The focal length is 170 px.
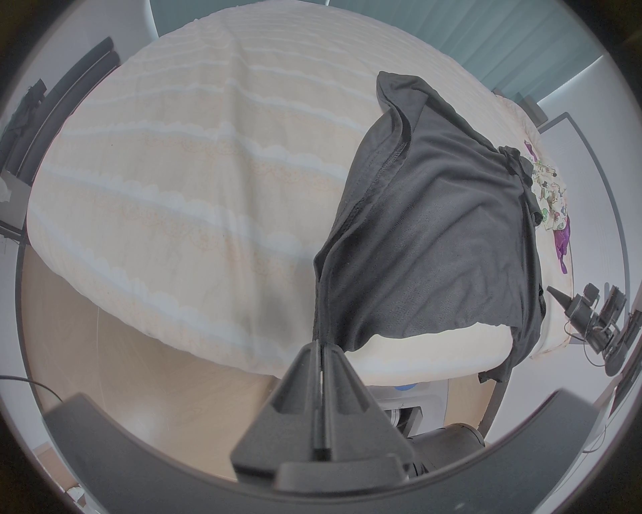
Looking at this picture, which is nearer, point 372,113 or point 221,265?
point 221,265

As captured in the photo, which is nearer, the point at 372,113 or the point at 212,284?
the point at 212,284

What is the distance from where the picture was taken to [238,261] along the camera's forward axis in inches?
4.47

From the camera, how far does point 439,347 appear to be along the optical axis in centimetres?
13.6

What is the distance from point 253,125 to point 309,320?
179mm

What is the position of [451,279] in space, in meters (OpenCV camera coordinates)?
(0.126, 0.022, 0.142)

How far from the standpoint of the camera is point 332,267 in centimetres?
11.7

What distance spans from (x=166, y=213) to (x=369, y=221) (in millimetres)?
164

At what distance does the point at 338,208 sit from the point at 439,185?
0.130 m

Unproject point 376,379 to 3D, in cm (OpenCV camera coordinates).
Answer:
(4.9, 10.8, 12.8)

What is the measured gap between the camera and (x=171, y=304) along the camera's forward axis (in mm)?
101

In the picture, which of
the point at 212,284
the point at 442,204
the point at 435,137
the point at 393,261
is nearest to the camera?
the point at 212,284

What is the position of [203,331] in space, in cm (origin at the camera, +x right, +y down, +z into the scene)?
(-8.5, 5.4, 10.4)

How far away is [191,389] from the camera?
1.287 feet

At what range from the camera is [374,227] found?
133 mm

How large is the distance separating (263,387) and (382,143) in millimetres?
674

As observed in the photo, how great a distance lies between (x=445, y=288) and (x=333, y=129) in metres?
0.191

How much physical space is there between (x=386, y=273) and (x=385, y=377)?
0.094 m

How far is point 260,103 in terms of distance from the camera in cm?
14.1

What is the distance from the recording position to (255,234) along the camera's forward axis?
0.119 meters

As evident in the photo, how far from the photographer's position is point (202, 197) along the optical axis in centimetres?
11.5

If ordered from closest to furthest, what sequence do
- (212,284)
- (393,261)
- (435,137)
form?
1. (212,284)
2. (393,261)
3. (435,137)

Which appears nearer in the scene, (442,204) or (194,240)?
(194,240)
